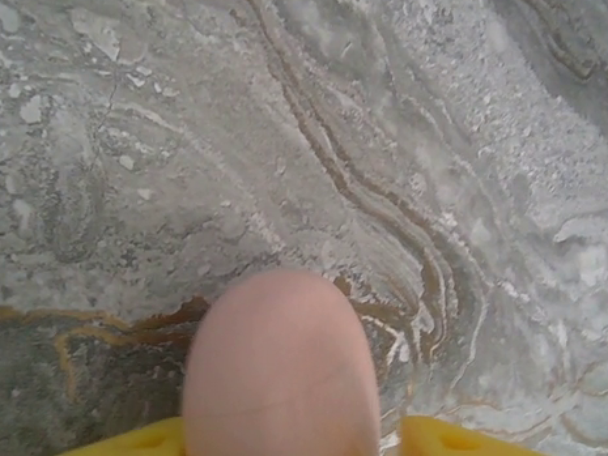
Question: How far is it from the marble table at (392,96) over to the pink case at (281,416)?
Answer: 10 cm

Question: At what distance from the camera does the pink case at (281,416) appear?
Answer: 7 cm

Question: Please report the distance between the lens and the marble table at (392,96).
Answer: 15 cm

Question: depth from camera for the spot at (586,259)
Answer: 19 cm

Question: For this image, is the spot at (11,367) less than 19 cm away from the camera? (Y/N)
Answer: Y

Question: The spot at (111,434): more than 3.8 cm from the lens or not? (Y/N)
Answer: Y

